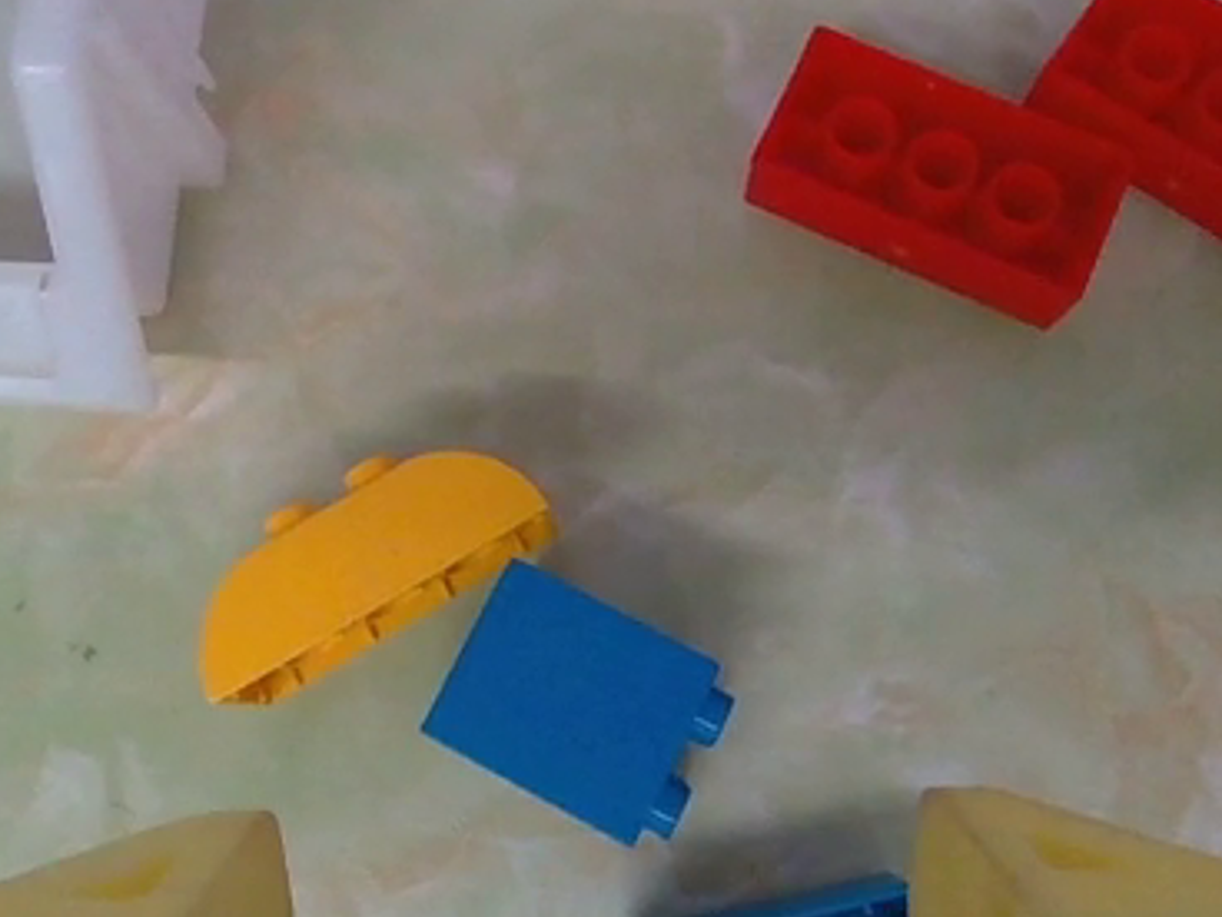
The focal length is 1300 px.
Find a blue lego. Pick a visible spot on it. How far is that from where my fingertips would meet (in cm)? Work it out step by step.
Where the fingertips would meet: pixel (598, 860), depth ≈ 9.3 cm
Blue lego: pixel (576, 696), depth ≈ 20.7 cm
Forward = object depth - fingertip depth = 20.7 - 9.3 = 11.4 cm
Right of the fingertips ≈ -0.1 cm
Down from the fingertips ≈ 1.8 cm
Straight-line distance = √(forward² + right² + down²) = √(11.4² + (-0.1)² + 1.8²) = 11.5 cm
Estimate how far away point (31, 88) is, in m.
0.193
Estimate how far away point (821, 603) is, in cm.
24.0
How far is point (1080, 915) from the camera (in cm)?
7.0
